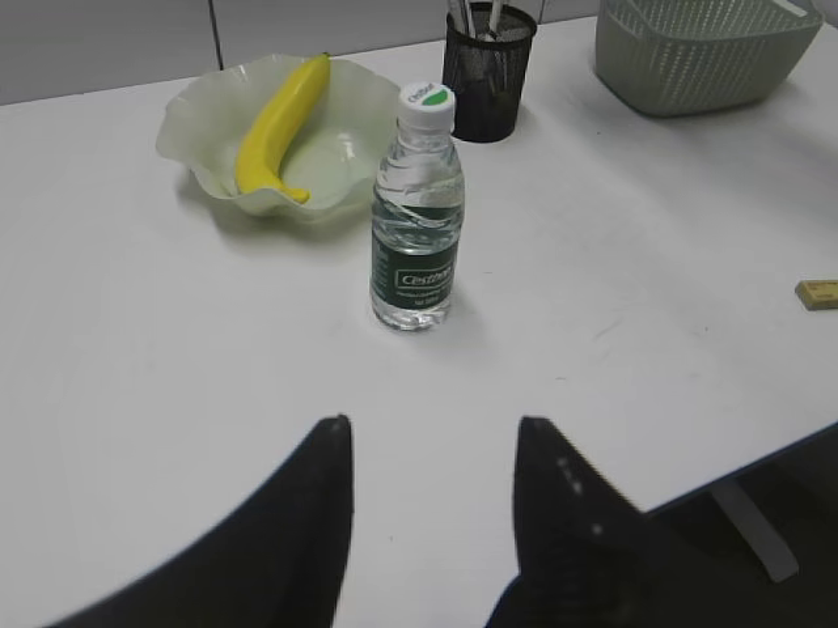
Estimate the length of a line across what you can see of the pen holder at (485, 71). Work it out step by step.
Actual size: about 7.4 cm
Edges: (444, 65), (523, 80)
Size in the image = sqrt((523 - 444)^2 + (80 - 65)^2) = 80 px
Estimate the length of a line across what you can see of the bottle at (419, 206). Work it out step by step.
Actual size: about 5.4 cm
Edges: (374, 203), (462, 209)
Size in the image = sqrt((462 - 374)^2 + (209 - 203)^2) = 88 px
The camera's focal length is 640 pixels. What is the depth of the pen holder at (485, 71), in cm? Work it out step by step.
Depth = focal length * actual size / size in the image = 640 * 7.4 / 80 = 59.2 cm
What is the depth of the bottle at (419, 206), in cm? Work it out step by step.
Depth = focal length * actual size / size in the image = 640 * 5.4 / 88 = 39.3 cm
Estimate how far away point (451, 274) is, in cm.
43.6
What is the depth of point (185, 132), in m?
0.55
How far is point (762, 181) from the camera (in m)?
0.61
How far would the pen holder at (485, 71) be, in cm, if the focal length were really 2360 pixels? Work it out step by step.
Depth = focal length * actual size / size in the image = 2360 * 7.4 / 80 = 218.3 cm
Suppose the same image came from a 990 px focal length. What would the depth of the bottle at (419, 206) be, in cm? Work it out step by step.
Depth = focal length * actual size / size in the image = 990 * 5.4 / 88 = 60.8 cm
